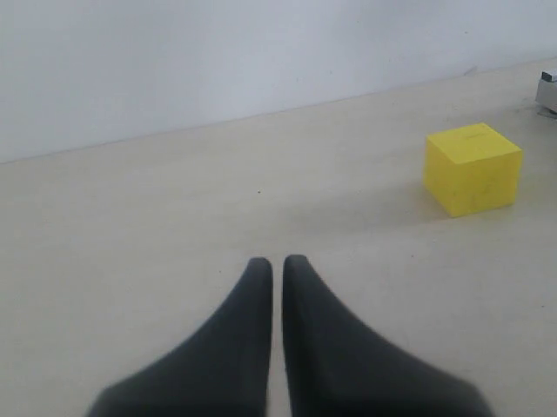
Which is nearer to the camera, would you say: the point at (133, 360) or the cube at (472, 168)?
the point at (133, 360)

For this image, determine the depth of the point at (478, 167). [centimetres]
roughly 36.6 centimetres

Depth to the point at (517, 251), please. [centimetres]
roughly 34.9 centimetres

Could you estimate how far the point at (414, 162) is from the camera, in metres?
roughly 0.485 metres

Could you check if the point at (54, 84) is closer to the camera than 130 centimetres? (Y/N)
Y

